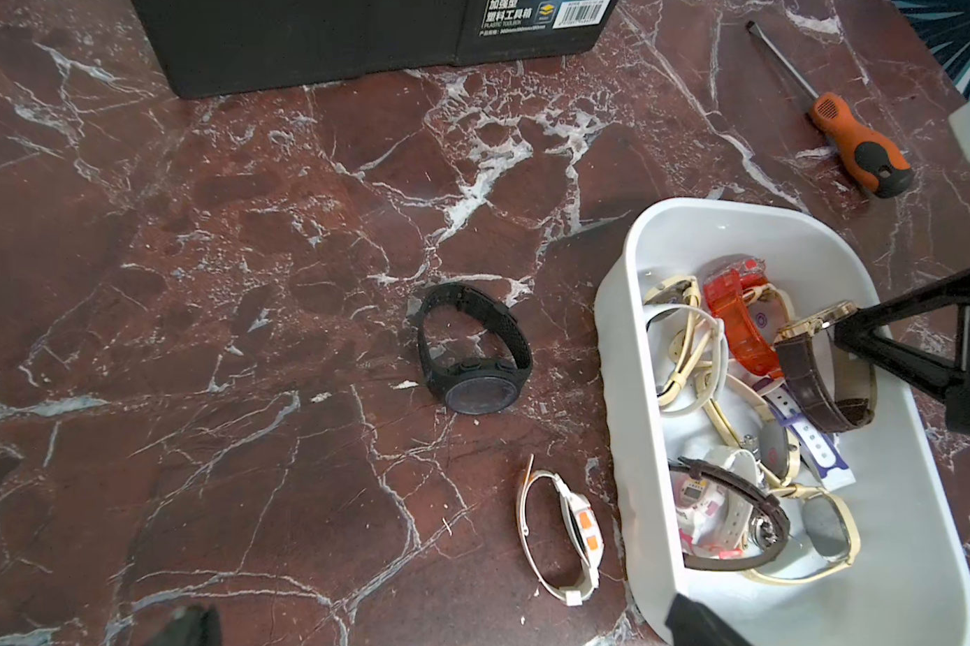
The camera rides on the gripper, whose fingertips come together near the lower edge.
Is the tool tip left of the black watch near 478,387? yes
How much should the end effector move right or left, up or down, and forward or back to get to the white storage box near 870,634? 8.7 inches right / 5.6 inches down / 3.7 inches forward
How much more forward travel do the fingers need to be level with the black watch near 478,387? 6.2 inches
